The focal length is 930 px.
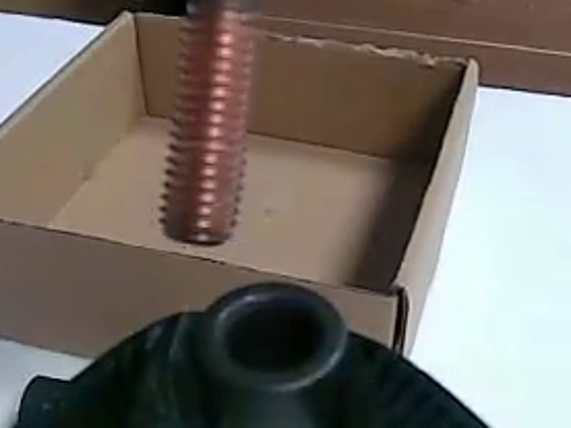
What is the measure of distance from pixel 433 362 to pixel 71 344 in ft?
0.39

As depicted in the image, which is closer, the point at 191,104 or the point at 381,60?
the point at 191,104

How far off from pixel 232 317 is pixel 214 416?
1.3 centimetres

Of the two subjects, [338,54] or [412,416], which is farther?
[338,54]

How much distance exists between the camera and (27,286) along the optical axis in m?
0.29

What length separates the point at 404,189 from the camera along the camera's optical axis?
1.266ft

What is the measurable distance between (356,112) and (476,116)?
0.249 feet

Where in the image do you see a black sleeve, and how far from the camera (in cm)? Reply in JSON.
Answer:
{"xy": [269, 410], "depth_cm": 11.9}

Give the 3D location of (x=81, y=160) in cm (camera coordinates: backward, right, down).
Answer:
(-38.7, -8.4, -2.2)

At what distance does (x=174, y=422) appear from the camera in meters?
0.12

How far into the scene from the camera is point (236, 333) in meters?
0.13

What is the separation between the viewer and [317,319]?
0.12 meters

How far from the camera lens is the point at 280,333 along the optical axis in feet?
0.42

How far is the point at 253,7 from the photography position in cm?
11.0

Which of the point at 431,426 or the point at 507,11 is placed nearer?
the point at 431,426

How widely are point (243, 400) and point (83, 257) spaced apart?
17.0cm

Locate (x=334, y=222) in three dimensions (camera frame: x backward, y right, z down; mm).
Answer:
(-365, 19, 3)

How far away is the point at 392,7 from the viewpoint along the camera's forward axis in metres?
1.27
